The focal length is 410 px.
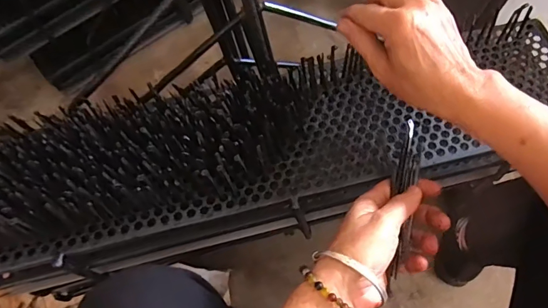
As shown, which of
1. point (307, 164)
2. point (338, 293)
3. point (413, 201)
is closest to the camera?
point (338, 293)

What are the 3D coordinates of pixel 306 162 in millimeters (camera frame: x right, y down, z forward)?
(33, 8, 387)

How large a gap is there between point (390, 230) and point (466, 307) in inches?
21.19

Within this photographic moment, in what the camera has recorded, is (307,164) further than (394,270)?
Yes

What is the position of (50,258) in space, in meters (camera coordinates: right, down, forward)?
(-0.193, 0.092, 0.382)

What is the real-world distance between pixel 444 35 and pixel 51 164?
1.119 ft

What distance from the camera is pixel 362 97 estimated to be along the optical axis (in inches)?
16.11

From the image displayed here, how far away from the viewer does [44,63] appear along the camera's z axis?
2.893 feet

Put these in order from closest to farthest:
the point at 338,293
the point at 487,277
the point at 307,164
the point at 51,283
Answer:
the point at 338,293 → the point at 307,164 → the point at 51,283 → the point at 487,277

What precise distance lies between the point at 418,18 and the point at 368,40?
0.164 feet

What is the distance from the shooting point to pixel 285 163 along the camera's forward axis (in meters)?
0.390

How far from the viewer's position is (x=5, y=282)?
0.423 m

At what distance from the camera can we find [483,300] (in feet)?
2.290

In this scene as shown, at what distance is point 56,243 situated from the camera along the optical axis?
1.267ft

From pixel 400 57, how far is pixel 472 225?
45.2 cm

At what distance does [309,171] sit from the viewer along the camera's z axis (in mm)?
382

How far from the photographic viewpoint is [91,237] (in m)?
0.385

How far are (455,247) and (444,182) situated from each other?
30.6 centimetres

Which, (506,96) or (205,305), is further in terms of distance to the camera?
(205,305)

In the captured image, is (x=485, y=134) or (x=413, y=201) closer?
(x=485, y=134)

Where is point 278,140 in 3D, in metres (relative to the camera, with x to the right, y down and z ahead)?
(0.006, -0.013, 0.399)

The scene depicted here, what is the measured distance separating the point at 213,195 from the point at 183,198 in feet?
0.089

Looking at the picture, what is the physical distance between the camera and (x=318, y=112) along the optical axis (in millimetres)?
412
